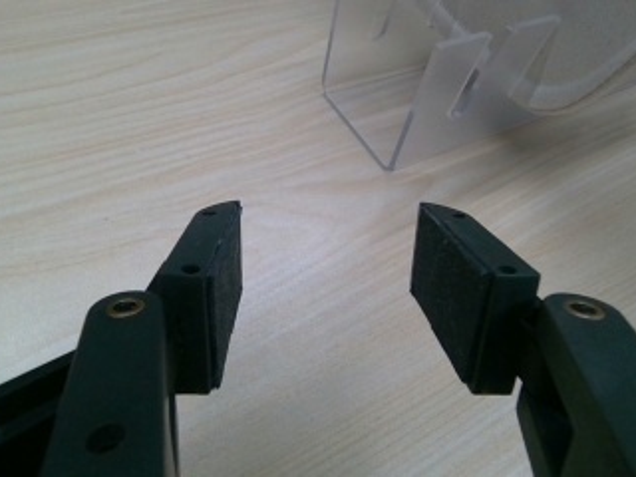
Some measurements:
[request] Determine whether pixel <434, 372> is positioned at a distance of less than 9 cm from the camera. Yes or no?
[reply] No
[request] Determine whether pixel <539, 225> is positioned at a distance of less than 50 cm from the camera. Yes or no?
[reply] Yes
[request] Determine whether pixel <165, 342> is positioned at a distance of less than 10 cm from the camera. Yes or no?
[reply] Yes
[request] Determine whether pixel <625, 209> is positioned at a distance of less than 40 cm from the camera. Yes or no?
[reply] Yes
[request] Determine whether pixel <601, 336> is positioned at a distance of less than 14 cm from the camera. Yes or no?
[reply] Yes
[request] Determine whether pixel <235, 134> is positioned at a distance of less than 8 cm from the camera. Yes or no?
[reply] No
